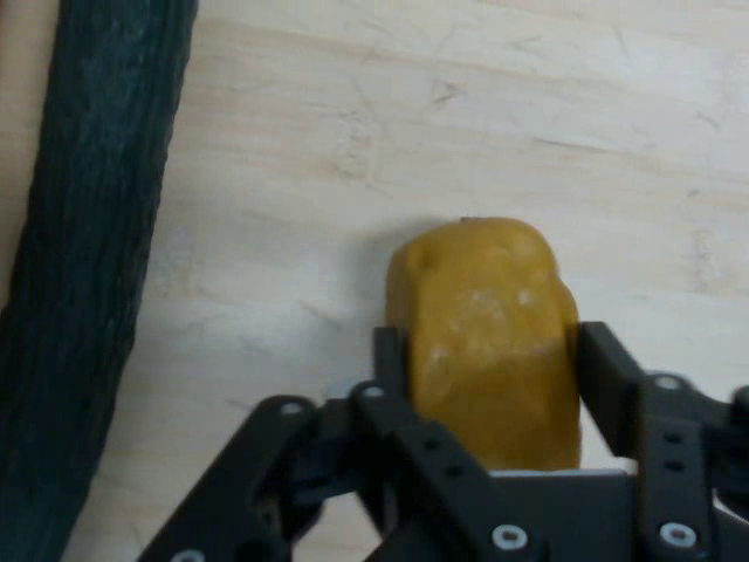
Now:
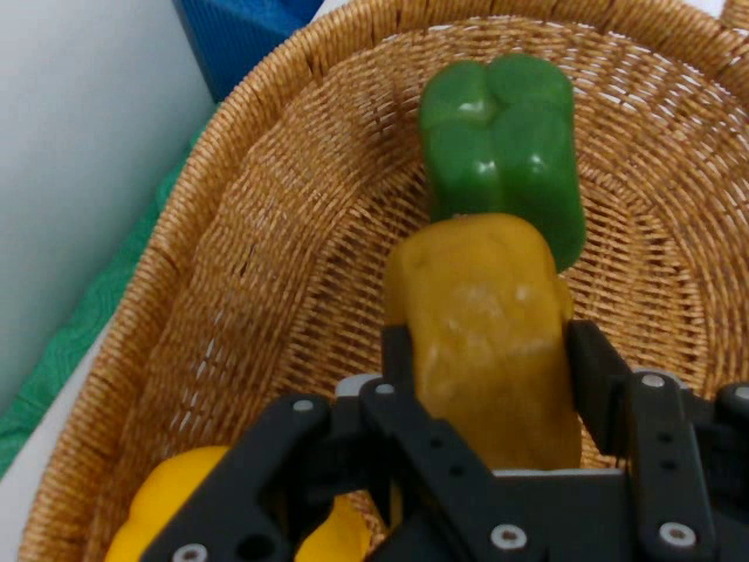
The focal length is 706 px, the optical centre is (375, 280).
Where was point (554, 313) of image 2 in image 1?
moved
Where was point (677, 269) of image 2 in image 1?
out of view
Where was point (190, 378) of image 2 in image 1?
out of view
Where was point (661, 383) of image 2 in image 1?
on the gripper
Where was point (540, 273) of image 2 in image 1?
moved
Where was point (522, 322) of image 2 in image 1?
moved
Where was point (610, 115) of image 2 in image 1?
out of view
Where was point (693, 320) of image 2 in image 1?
out of view
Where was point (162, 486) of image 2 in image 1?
out of view
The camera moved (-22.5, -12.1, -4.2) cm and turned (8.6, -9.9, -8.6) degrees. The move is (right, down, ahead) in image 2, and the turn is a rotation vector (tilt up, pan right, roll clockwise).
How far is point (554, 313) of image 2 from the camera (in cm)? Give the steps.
In image 1: it moved, so can't triangulate
Estimated depth ~ 18.5 cm
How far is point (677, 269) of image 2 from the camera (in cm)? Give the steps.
In image 1: out of view, so can't triangulate
Estimated depth ~ 31.9 cm
